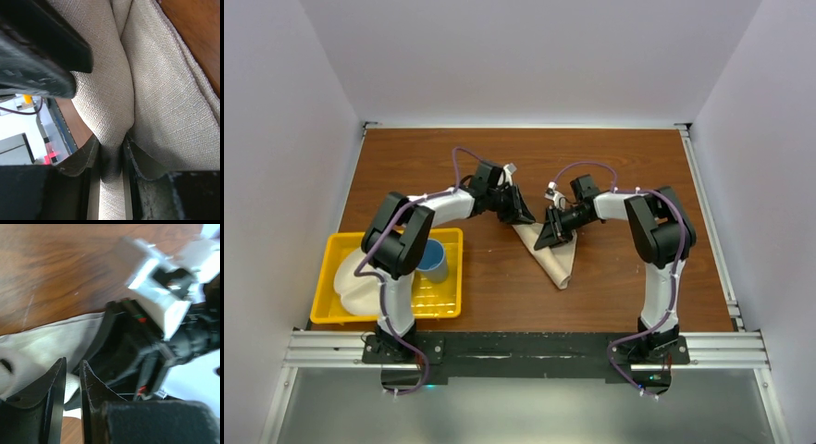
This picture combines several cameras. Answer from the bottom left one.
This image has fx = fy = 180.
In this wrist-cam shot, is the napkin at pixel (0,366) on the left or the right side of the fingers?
Left, I think.
